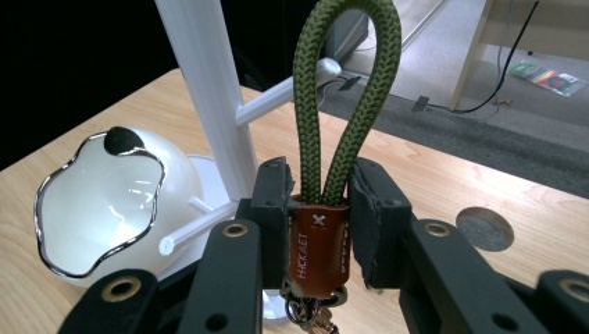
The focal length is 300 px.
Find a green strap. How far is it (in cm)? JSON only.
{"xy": [345, 159], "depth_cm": 8.8}
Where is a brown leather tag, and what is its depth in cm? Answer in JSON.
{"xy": [320, 235], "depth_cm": 8.9}
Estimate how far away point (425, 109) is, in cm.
145.1
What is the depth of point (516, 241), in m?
0.275
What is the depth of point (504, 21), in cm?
107.6
